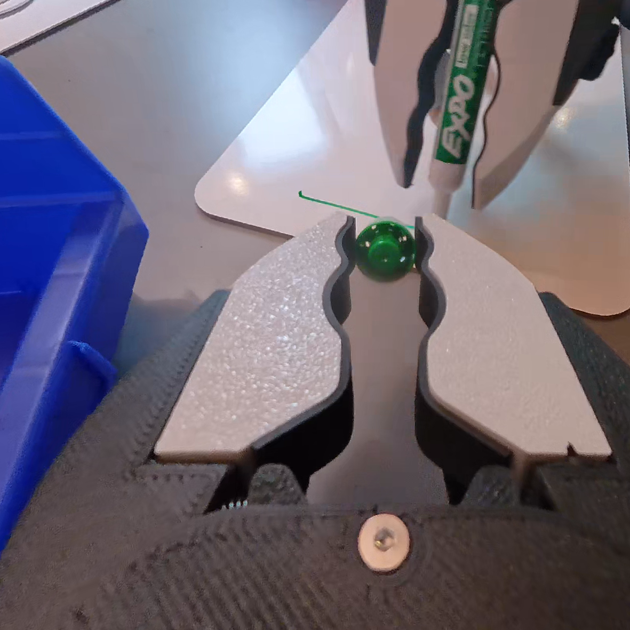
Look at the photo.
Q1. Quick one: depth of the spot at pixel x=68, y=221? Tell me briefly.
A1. Roughly 7.1 inches from the viewpoint.

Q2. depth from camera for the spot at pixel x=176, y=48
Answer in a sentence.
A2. It's about 12.5 inches away.

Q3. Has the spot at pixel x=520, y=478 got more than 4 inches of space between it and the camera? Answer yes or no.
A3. No.

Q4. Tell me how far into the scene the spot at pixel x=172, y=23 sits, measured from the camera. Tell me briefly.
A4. Close to 13.4 inches.

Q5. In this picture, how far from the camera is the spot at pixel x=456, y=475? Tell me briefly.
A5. 3.0 inches.

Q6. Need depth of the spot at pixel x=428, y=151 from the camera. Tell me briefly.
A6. About 9.3 inches.

